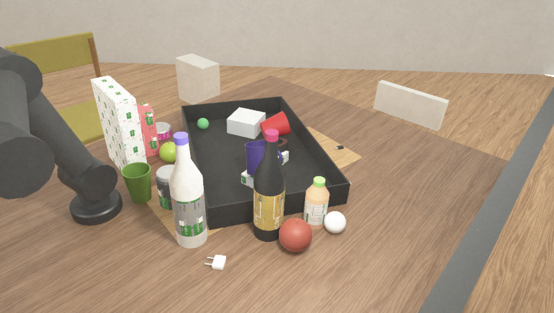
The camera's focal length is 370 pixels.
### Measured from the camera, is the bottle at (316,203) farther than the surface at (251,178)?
No.

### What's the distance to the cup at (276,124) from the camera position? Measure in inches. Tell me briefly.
Approximately 50.2 inches.

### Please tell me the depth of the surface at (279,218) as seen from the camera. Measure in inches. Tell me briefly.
36.2 inches.

